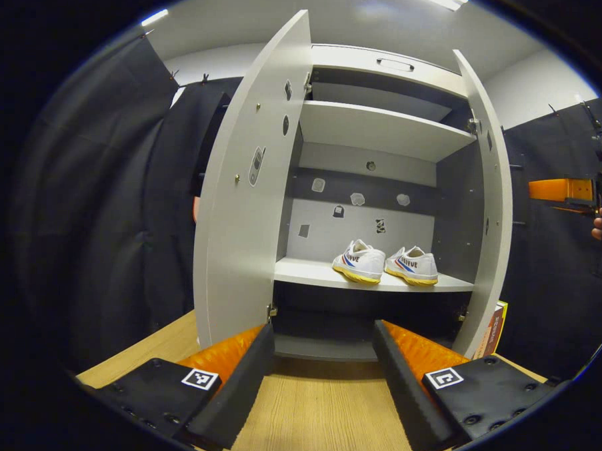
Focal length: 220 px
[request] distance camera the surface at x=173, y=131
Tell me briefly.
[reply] Looks like 82.5 centimeters.
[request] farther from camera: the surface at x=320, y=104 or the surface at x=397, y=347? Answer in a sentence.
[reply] The farther one is the surface at x=320, y=104.
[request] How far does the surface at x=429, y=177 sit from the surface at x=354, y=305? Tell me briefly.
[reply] Close to 55.8 centimeters.
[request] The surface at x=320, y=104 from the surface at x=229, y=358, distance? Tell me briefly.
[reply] Estimated: 52.8 centimeters.
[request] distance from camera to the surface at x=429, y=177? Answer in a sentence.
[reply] It's about 60.7 centimeters away.
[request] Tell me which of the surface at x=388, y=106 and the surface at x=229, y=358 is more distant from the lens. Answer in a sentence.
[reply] The surface at x=388, y=106 is deeper.
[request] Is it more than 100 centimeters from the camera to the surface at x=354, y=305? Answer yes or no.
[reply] no
